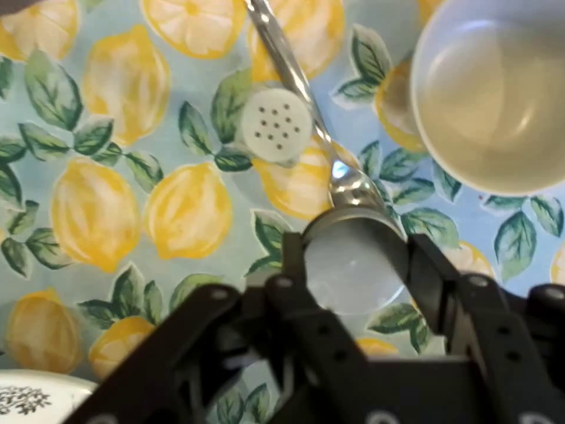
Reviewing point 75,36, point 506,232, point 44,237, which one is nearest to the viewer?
point 75,36

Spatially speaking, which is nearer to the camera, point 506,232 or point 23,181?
point 23,181

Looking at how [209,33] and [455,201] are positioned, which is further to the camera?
[455,201]

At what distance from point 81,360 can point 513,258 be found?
0.374 meters

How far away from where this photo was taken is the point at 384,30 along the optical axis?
0.333 m

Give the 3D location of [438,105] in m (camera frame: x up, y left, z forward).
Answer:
(0.083, -0.121, 0.335)

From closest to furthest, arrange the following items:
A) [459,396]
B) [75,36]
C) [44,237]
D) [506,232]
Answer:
[459,396], [75,36], [44,237], [506,232]

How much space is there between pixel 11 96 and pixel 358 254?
0.992 ft

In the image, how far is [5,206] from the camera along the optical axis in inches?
13.36

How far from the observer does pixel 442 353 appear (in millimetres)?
379

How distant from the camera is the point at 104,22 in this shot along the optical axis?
12.58 inches

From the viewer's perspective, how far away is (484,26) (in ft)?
1.049

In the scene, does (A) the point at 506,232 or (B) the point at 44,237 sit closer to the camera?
(B) the point at 44,237

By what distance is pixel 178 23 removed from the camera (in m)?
0.323

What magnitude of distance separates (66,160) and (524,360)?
13.08 inches

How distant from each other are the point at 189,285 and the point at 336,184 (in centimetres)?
14.7

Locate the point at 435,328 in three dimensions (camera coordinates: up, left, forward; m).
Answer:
(-0.038, -0.050, 0.140)

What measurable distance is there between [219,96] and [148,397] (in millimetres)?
280

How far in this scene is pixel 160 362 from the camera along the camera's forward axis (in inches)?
3.64

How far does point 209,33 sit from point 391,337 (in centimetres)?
28.9

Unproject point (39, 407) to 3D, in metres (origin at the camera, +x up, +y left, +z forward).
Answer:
(-0.160, 0.199, 0.352)

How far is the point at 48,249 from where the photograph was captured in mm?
344

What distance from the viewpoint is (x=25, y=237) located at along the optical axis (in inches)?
13.52
